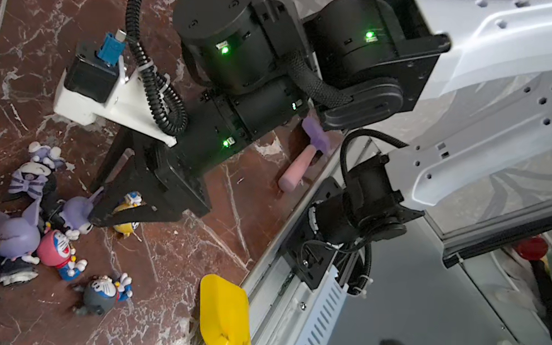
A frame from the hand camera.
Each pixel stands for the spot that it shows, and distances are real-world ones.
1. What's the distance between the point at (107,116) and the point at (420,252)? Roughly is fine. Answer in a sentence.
Measured in 3D, the distance from the point at (107,116) to the point at (420,252) is 68 cm.
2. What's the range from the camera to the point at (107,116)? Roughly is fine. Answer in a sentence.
In this image, the depth of the point at (107,116) is roughly 24 cm.
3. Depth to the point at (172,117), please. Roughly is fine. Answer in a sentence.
The camera sees the point at (172,117) at a depth of 27 cm.
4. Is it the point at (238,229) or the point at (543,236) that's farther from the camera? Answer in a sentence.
In terms of distance to the camera, between the point at (238,229) and the point at (543,236) the larger belongs to the point at (543,236).
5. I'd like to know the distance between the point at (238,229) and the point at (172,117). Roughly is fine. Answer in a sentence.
The real-world distance between the point at (238,229) and the point at (172,117) is approximately 25 cm.
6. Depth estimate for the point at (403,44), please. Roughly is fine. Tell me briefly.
The depth of the point at (403,44) is 26 cm.
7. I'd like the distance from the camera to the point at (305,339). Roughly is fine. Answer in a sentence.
The estimated depth of the point at (305,339) from the camera is 50 cm.
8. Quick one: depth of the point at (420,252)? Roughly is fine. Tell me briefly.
The camera depth at the point at (420,252) is 79 cm.
